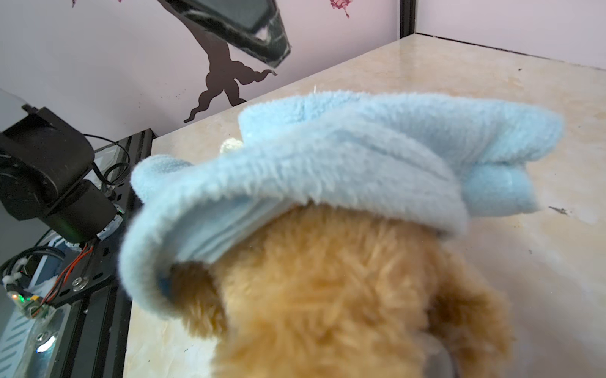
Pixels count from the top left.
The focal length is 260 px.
The depth of the shirt at pixel (337, 165) is 5.0 cm.
Looking at pixel (14, 307) and pixel (288, 164), the one further back is pixel (14, 307).
Pixel (12, 37) and pixel (172, 343) differ in depth, and the closer of them is pixel (172, 343).
The scene depth at pixel (583, 259) is 19.6 cm.
Pixel (110, 261) is at a depth of 31.6 cm.
Pixel (318, 44) lies at roughly 65.6 cm from the camera.
The 3D distance between pixel (583, 259) and the shirt at pixel (337, 165) comes to 27.1 cm.
Between pixel (318, 44) and pixel (12, 37), the distance is 58.6 cm.
